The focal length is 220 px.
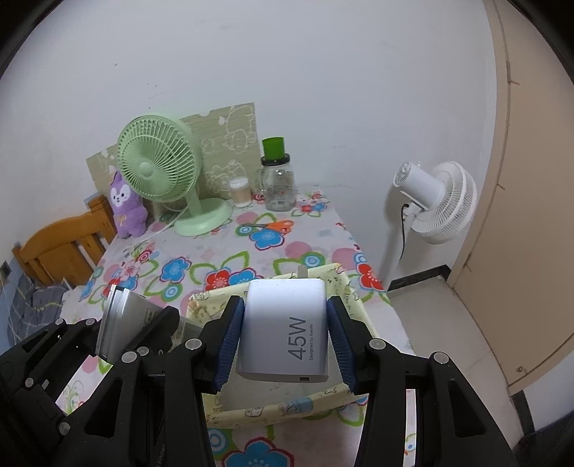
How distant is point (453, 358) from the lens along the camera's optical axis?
772 mm

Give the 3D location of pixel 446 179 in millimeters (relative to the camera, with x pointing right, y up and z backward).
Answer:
(504, 208, -533)

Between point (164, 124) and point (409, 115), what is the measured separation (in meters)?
0.724

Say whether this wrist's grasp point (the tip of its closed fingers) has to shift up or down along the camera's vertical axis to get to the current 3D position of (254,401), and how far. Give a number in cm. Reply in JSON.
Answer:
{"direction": "down", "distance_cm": 14.5}

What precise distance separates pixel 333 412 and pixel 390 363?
0.715ft

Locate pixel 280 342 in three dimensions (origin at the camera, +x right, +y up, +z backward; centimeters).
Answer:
(-0.2, -4.6, -9.9)

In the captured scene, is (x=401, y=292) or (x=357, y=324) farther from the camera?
(x=401, y=292)

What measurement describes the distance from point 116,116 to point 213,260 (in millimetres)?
548

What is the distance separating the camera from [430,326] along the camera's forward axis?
37.69 inches

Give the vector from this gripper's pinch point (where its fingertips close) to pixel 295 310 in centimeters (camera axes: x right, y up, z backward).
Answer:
(0.4, 0.3, 1.8)

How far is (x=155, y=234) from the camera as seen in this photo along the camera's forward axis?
565 millimetres

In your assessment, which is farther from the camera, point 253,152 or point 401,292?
point 401,292

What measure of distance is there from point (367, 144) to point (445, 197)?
0.299 metres

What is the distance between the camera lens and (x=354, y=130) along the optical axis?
1.945ft

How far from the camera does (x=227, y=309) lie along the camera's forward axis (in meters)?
0.103

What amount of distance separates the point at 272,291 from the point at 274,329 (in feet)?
0.074

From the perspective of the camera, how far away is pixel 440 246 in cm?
102.4

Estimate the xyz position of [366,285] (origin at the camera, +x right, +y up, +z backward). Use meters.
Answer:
(0.140, -0.068, -0.358)

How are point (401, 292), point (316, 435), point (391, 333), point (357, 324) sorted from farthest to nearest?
point (401, 292)
point (391, 333)
point (316, 435)
point (357, 324)

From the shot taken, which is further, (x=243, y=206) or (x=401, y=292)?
(x=401, y=292)

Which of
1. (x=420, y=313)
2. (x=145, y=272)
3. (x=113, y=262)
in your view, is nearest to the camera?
(x=145, y=272)

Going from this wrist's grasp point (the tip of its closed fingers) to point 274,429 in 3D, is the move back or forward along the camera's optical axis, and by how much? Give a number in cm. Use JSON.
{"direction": "forward", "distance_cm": 7.0}

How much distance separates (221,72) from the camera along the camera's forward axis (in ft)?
1.432

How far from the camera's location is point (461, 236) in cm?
96.2

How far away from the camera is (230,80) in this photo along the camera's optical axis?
45.7 centimetres

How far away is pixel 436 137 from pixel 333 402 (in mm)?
884

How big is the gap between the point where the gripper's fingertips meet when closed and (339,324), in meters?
0.044
